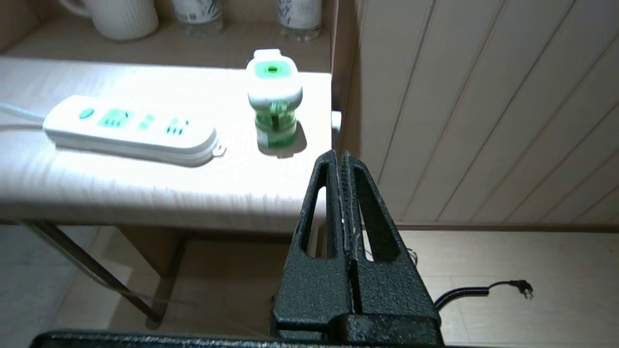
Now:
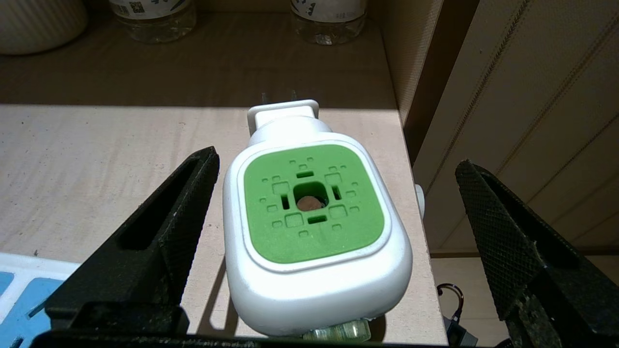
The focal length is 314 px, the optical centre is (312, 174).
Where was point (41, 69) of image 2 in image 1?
[135, 49]
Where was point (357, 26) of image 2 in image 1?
[315, 32]
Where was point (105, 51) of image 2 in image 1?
[170, 40]
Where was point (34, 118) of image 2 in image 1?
[137, 72]
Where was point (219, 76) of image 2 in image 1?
[237, 55]
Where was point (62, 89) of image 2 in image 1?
[149, 59]
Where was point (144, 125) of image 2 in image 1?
[198, 76]
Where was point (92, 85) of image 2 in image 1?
[166, 57]
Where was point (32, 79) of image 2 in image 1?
[131, 53]
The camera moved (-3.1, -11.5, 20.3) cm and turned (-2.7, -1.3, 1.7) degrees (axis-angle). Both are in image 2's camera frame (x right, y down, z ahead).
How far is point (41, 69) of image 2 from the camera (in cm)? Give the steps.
Match in image 1: (135, 49)
Lens distortion: small
Without the rotation = (135, 49) rotated by (2.7, 1.3, -1.7) degrees = (137, 39)
Disparity in x = 137 − 41 = 96 px
Pixels from centre = 137 − 312 = -175 px
Depth = (focal length × move right − pixels from centre × move ahead) ÷ disparity = (314 × (-3.1) − (-175) × 20.3) ÷ 96 = (-973.4 − (-3552.5)) ÷ 96 = 2579.1 ÷ 96 = 26.9 cm
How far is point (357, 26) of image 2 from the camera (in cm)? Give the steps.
Match in image 1: (315, 32)
Lens distortion: small
Without the rotation = (315, 32) rotated by (2.7, 1.3, -1.7) degrees = (318, 14)
Disparity in x = 318 − 357 = -39 px
Pixels from centre = 318 − 312 = 6 px
Depth = (focal length × move right − pixels from centre × move ahead) ÷ disparity = (314 × (-3.1) − 6 × 20.3) ÷ (-39) = (-973.4 − 121.8) ÷ (-39) = -1095.2 ÷ (-39) = 28.1 cm
